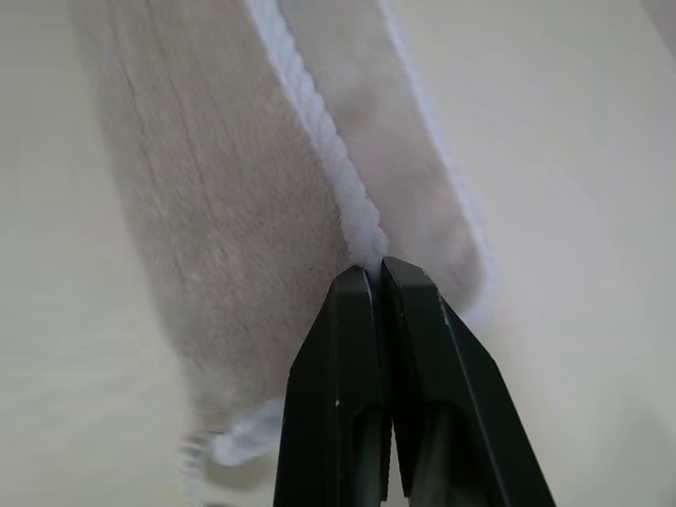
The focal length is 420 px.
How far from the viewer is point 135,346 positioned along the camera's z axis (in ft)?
0.400

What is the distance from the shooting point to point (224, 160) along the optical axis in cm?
11.5

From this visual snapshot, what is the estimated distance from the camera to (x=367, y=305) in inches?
2.88

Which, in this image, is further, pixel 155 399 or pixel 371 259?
pixel 155 399

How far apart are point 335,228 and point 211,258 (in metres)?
0.034

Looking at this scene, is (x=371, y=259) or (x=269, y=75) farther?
(x=269, y=75)

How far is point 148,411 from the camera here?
0.119m

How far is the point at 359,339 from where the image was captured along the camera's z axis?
0.066 m

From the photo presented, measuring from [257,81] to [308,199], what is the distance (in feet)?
0.137

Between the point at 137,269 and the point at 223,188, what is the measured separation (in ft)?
0.126

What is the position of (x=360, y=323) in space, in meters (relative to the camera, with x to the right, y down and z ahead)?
(0.004, 0.012, 0.069)

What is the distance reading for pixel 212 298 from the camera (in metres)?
0.109

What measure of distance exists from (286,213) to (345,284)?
0.035 meters

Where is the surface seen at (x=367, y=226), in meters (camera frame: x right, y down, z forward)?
(0.007, -0.006, 0.096)

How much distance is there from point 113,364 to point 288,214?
7.1cm

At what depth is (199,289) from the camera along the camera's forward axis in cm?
11.1

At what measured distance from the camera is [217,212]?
0.366 ft

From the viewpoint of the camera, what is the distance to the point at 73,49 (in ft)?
0.486

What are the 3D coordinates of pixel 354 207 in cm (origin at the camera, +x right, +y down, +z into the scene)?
(0.5, -1.1, 10.5)

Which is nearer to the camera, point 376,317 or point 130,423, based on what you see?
point 376,317
